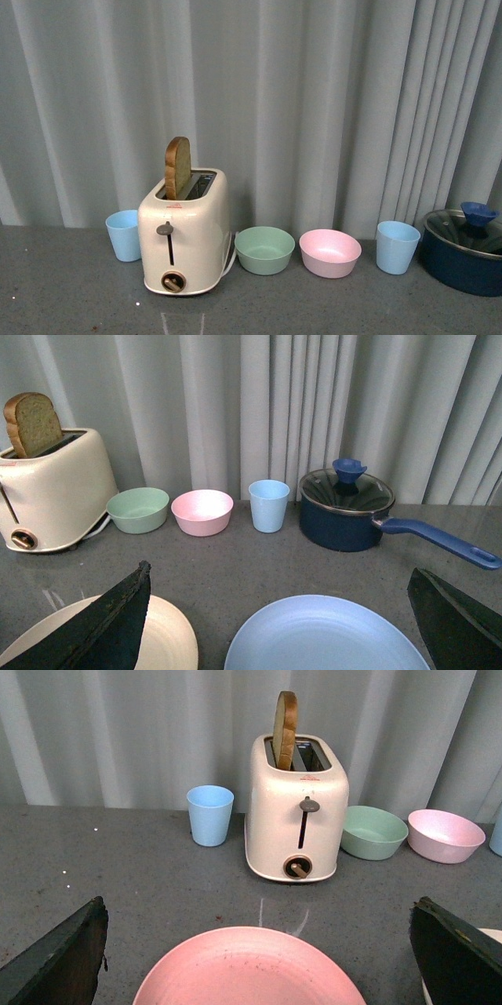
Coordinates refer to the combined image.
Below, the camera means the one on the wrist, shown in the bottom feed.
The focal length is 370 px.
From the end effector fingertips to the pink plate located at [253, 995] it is 0.33 metres.
